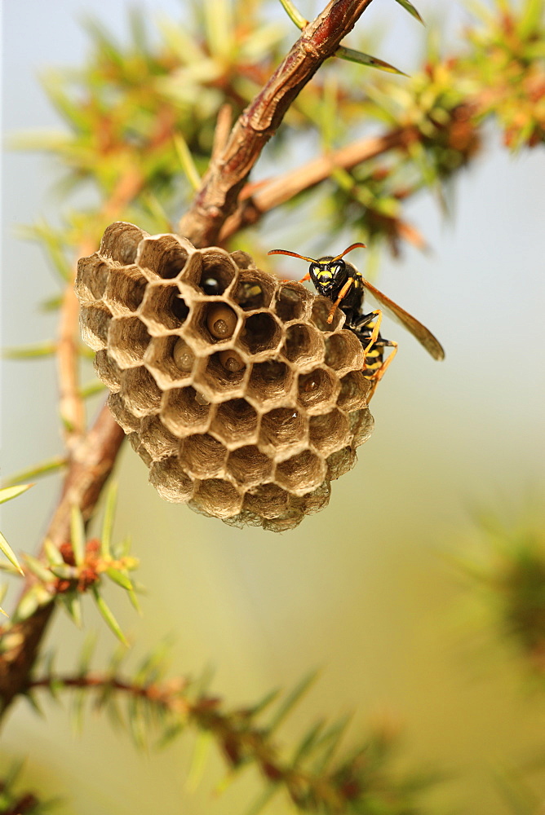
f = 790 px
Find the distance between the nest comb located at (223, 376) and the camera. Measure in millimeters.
80 millimeters

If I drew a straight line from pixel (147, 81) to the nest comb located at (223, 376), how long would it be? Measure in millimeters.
67 millimeters

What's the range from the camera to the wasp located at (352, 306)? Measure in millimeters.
89 millimeters

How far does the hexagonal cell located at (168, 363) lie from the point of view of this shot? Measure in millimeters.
80 millimeters

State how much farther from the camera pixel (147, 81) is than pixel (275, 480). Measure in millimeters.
45 millimeters

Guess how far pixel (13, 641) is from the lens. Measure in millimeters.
84 millimeters

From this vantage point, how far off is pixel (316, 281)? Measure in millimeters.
86 millimeters

